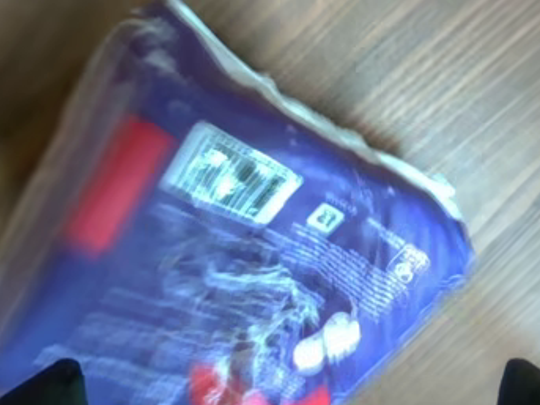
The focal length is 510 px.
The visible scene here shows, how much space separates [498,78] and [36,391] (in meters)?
0.182

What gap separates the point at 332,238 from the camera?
14.2cm

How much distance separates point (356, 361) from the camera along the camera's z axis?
0.166m

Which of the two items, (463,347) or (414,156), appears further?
(463,347)

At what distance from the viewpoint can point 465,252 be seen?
0.155 meters

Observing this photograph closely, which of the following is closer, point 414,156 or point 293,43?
point 293,43

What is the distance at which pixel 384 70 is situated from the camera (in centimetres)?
18.2

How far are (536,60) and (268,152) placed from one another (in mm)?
125

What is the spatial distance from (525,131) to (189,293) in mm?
149

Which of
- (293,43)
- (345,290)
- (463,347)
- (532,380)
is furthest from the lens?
(463,347)

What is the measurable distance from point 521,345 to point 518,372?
0.697ft

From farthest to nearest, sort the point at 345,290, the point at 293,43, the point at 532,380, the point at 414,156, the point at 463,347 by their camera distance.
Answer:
1. the point at 463,347
2. the point at 414,156
3. the point at 293,43
4. the point at 345,290
5. the point at 532,380

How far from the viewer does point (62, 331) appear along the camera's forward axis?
0.145 metres

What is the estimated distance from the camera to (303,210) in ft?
0.446

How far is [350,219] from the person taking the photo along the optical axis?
0.458 feet

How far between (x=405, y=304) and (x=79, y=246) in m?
0.097

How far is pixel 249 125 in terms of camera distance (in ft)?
0.415

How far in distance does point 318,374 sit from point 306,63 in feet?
0.342

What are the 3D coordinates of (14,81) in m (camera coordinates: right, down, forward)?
(-0.081, -0.039, 0.165)

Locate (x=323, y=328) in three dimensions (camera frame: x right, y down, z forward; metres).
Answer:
(0.017, 0.039, 0.157)

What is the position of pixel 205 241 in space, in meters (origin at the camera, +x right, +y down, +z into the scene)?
(-0.017, 0.011, 0.136)

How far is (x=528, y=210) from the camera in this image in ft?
0.730

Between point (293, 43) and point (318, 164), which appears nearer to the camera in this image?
point (318, 164)
